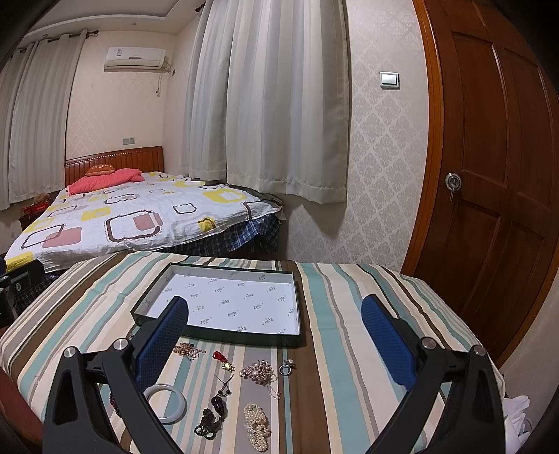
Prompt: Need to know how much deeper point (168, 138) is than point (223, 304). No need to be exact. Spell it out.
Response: one thousand eight hundred thirty-five millimetres

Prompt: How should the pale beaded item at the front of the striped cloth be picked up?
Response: Gently, without pulling or snagging it

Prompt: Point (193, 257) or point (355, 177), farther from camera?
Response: point (355, 177)

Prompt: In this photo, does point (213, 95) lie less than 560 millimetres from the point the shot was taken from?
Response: no

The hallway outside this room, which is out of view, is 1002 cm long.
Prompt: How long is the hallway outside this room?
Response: The hallway is 1002 cm long.

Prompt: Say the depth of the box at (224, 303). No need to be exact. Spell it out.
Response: four hundred forty-six millimetres

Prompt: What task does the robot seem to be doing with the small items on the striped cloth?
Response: Probably sorting jewellery into a tray

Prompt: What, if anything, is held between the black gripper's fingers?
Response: Nothing

